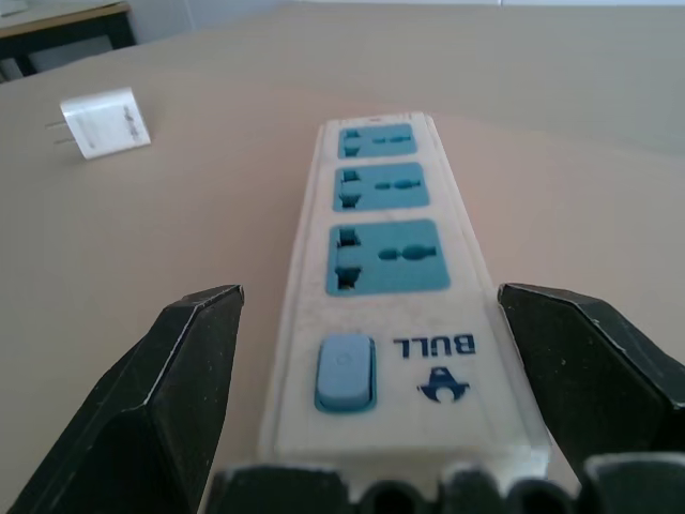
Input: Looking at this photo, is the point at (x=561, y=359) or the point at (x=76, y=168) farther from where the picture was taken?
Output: point at (x=76, y=168)
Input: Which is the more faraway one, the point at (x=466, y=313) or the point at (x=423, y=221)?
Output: point at (x=423, y=221)
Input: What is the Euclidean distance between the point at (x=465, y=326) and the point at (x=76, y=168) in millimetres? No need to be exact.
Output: 310
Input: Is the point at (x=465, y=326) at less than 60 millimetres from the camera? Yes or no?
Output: No.
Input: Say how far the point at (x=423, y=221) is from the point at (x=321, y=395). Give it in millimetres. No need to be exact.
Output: 66
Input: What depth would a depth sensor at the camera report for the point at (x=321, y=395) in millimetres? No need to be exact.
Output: 78
